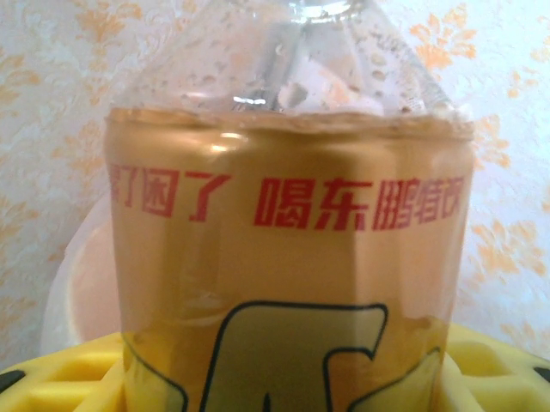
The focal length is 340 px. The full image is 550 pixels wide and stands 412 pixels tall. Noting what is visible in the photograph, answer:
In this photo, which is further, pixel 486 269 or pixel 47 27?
pixel 486 269

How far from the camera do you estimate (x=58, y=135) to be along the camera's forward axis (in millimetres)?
270

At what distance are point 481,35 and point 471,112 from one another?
6.0 cm

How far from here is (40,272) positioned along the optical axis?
341 mm

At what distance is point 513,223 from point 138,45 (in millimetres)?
343

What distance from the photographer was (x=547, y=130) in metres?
0.256

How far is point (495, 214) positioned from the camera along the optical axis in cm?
28.9

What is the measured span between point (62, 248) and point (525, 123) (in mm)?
433

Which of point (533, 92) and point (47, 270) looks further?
point (47, 270)

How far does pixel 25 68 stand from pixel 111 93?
63 mm

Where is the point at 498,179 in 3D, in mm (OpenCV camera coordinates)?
(192, -23, 282)

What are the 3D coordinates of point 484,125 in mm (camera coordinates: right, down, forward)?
(179, -68, 281)

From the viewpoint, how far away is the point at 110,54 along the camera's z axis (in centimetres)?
26.1

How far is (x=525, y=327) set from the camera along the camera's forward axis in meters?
0.290

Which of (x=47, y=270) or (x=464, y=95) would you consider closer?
(x=464, y=95)

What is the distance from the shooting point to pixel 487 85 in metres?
0.275

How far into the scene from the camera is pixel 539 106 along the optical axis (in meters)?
0.257
